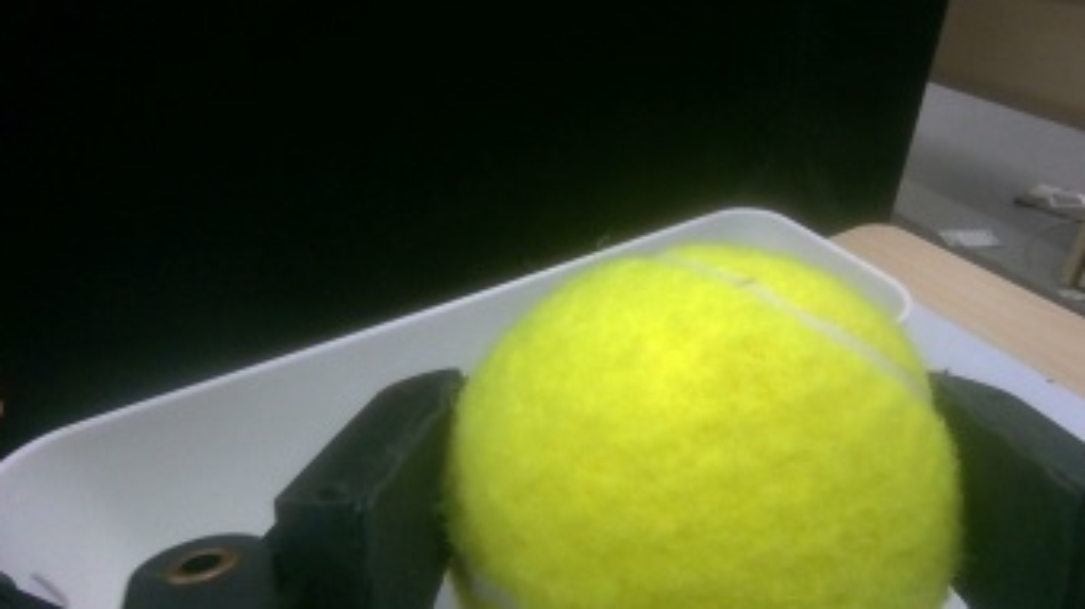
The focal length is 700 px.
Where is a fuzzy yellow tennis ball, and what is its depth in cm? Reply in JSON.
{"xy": [700, 502], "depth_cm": 6.7}
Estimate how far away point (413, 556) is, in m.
0.074
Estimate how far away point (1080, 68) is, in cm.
144.0
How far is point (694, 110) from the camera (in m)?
1.271
